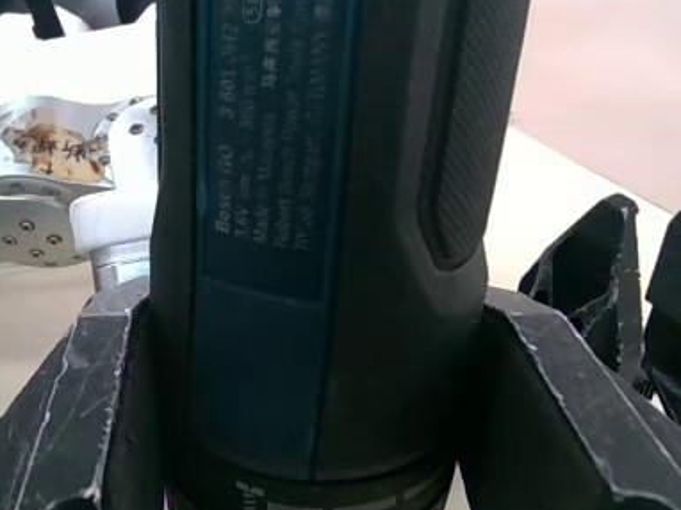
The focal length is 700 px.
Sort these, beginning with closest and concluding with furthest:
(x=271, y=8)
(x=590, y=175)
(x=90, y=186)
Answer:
(x=271, y=8) < (x=90, y=186) < (x=590, y=175)

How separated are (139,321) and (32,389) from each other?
0.016 m

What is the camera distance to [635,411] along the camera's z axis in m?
0.068

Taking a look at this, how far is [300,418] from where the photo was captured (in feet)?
0.237

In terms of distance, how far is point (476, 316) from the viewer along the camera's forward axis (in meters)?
0.078

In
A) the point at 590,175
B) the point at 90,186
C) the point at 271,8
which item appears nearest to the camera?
the point at 271,8

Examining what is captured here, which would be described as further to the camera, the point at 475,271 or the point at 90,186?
the point at 90,186

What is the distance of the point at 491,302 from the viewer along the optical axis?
84mm

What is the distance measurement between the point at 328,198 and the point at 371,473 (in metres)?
0.033

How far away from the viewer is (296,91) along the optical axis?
0.196ft

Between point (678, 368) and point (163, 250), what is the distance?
0.159 metres

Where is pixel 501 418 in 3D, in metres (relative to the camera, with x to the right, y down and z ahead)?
(0.017, 0.017, 0.078)

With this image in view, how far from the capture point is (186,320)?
0.234ft

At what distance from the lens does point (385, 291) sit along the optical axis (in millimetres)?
66

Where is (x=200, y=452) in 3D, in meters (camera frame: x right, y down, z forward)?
(-0.016, 0.022, 0.079)

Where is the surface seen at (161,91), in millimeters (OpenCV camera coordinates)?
(-17, -16, 66)

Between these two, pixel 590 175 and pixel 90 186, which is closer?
pixel 90 186

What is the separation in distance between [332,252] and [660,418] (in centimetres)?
3.3

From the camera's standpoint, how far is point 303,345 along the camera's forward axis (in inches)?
2.68

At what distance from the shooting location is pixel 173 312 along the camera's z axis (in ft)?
0.238

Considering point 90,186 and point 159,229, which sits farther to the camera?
point 90,186

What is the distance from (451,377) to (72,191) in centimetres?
20.5
